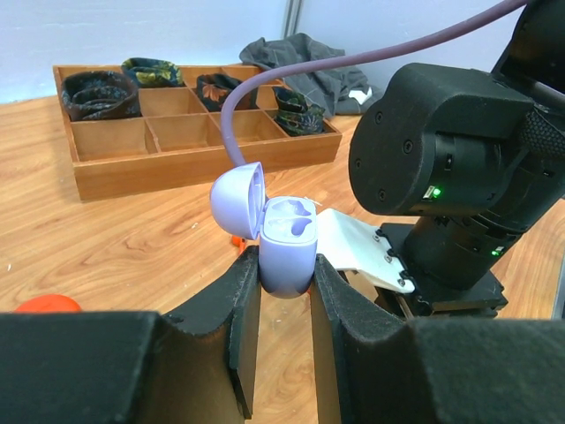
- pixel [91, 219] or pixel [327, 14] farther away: Pixel [327, 14].
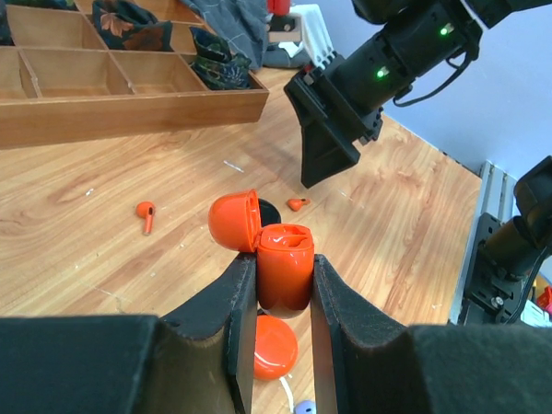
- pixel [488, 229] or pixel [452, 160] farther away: Pixel [452, 160].
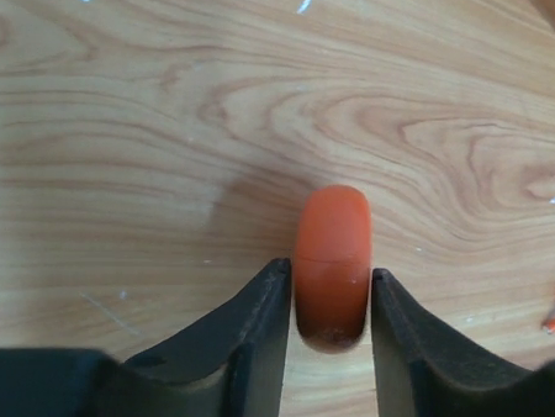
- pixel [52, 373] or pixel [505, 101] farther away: Pixel [505, 101].
